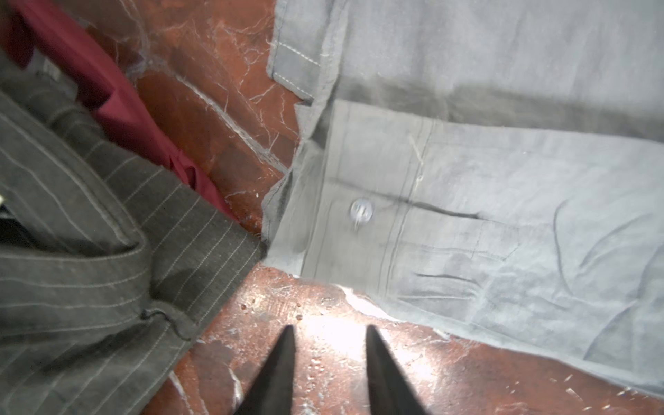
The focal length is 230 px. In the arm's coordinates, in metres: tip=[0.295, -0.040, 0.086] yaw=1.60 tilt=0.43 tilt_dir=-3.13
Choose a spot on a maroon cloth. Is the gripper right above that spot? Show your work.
Maroon cloth: pixel (81, 65)
Going straight down, the gripper lands at: (327, 276)
Error right in the image ≈ -0.128 m
Error up in the image ≈ 0.119 m
Image right, in the arm's axes = (cos(yaw), sin(yaw)) = (cos(1.60), sin(1.60)) = (-0.029, 1.000)
Image up, in the arm's axes = (-sin(yaw), cos(yaw)) = (-1.000, -0.029)
Move = error right · image right + error up · image up = -0.128 · (-0.029, 1.000) + 0.119 · (-1.000, -0.029) = (-0.115, -0.131) m
Target = tip + move = (0.295, -0.040) + (-0.115, -0.131) = (0.180, -0.171) m
Length of the move = √((-0.115)² + (-0.131)²) = 0.174 m
Lined up (within 0.02 m)? 0.174 ≥ 0.02, so no
